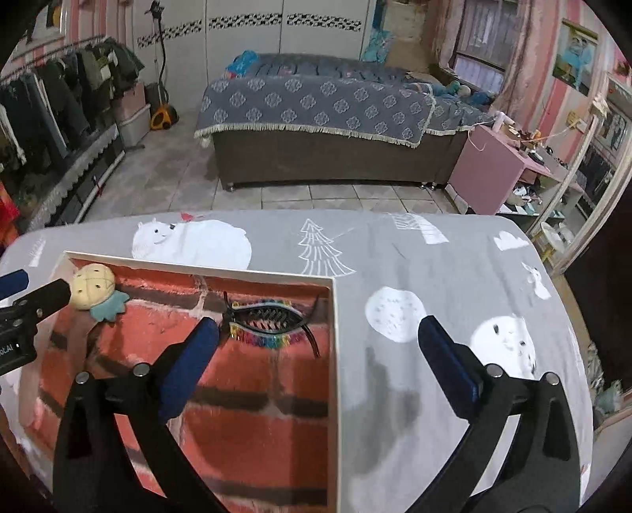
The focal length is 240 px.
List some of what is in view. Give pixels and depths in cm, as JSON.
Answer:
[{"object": "grey tablecloth", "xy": [395, 394], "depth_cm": 16.2}, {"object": "tray", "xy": [331, 354], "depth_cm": 16.8}]

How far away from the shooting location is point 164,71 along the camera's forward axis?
200.3cm

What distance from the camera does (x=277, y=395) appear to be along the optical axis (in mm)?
161

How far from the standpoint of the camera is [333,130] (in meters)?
1.23

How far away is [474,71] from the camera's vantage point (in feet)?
5.96

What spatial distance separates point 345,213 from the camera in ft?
0.97

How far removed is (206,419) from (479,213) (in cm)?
176.0

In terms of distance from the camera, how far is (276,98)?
103.8 cm

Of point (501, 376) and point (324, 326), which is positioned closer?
point (501, 376)

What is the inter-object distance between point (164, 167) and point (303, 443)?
2.12 metres

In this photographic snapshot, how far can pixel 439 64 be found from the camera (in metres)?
2.07

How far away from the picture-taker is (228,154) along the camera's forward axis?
49.04 inches

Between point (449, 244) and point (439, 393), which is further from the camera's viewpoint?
point (449, 244)

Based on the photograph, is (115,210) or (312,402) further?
(115,210)

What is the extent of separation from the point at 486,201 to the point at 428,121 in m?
0.64

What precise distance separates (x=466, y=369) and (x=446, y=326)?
15.7cm

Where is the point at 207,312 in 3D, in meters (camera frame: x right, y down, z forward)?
(-0.096, 0.055, 0.199)

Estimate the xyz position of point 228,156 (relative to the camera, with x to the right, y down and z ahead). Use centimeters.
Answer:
(-49.4, -54.0, 125.5)
